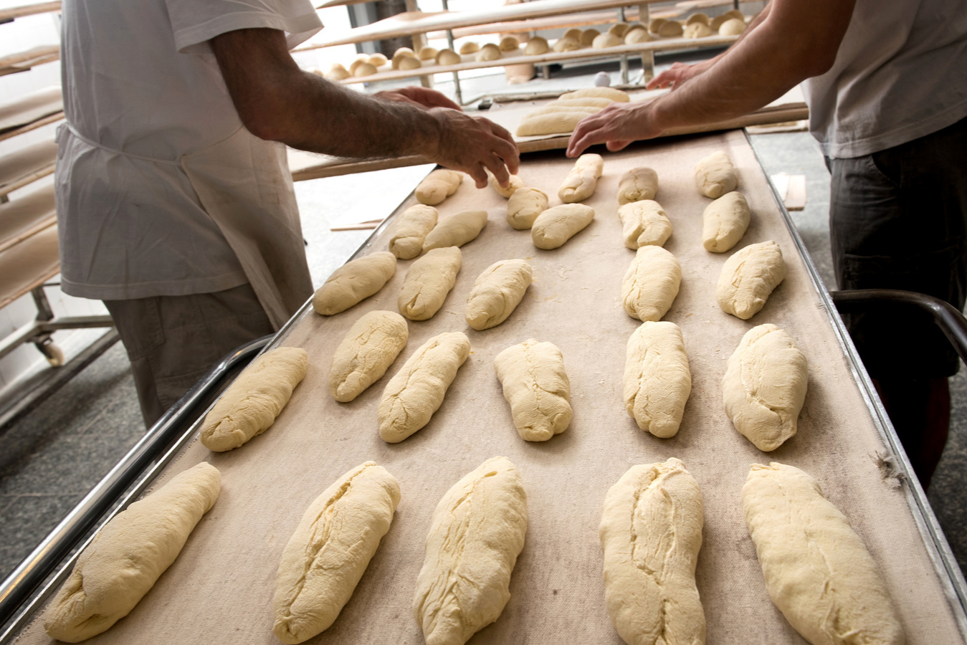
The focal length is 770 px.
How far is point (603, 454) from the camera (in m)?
0.786
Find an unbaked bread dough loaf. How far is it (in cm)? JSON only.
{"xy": [765, 386], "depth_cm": 77.9}
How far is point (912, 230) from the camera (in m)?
1.040
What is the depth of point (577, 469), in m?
0.774
